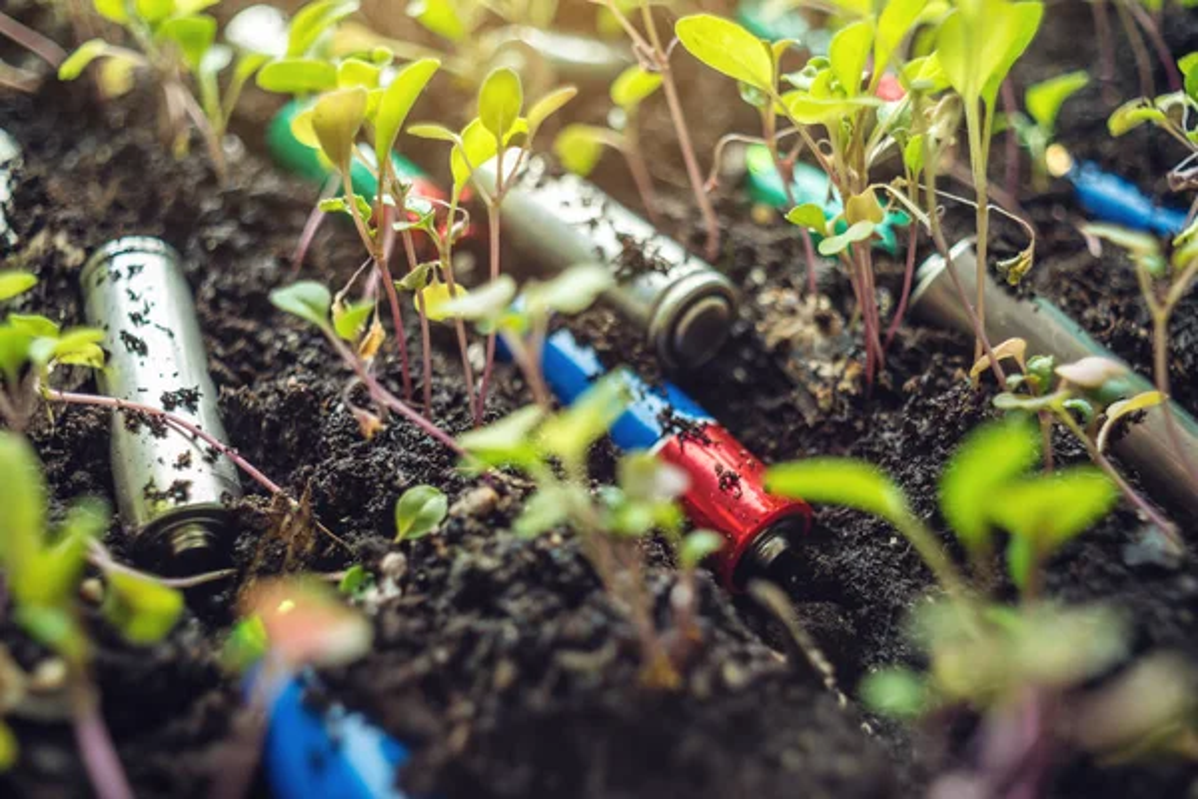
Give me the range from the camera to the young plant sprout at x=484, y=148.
That's 0.181 m.

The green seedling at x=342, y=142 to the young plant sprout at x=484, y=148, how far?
My estimate is 0.020 m.

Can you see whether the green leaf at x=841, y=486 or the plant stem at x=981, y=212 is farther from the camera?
The plant stem is farther.

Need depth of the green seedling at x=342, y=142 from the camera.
Around 0.172 m.

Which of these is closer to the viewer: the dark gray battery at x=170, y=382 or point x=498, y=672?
I'd say point x=498, y=672.

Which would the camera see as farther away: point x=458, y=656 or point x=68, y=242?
Point x=68, y=242 is the farther one.

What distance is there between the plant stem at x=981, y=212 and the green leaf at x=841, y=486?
My estimate is 0.055 m.

